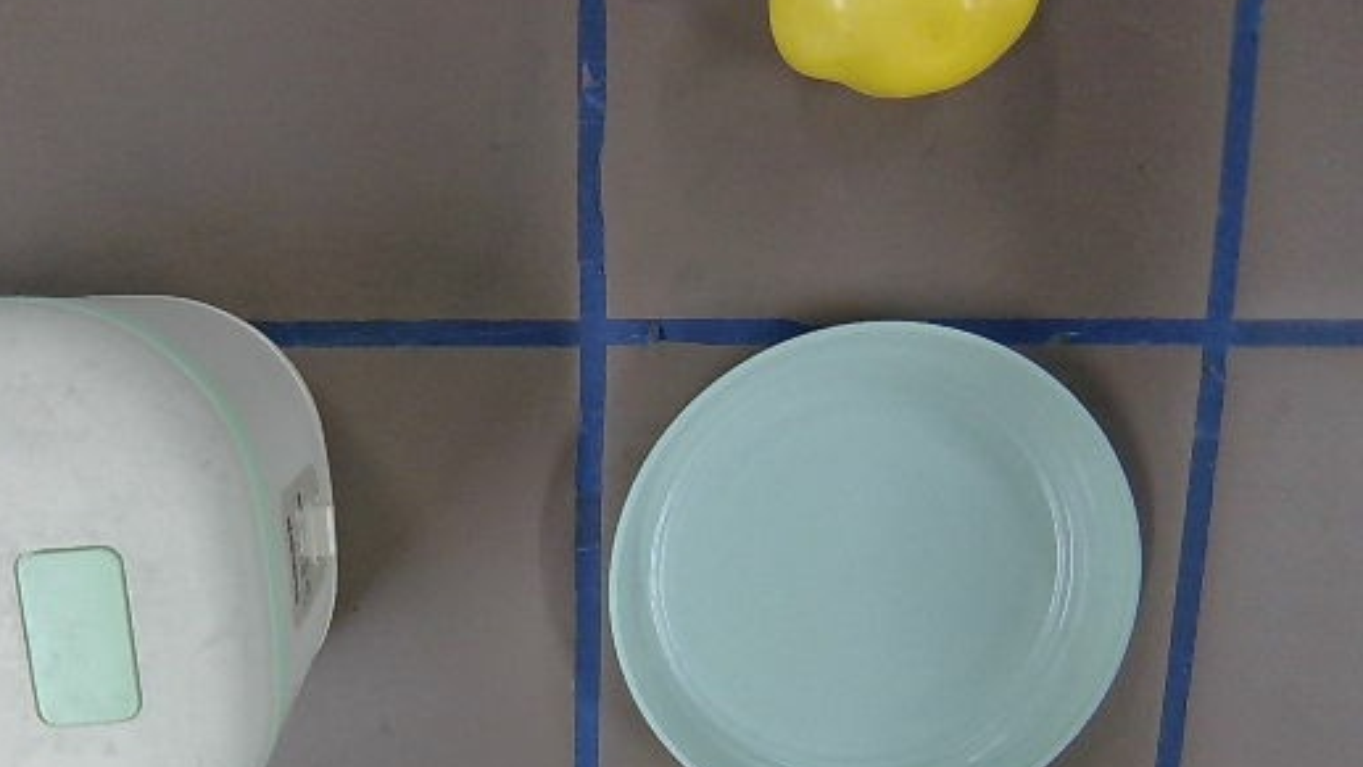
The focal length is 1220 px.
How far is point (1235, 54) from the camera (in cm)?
45.1
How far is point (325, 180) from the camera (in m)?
0.462
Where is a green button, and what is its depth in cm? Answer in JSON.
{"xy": [75, 596], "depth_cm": 30.1}
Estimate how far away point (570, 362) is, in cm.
47.5
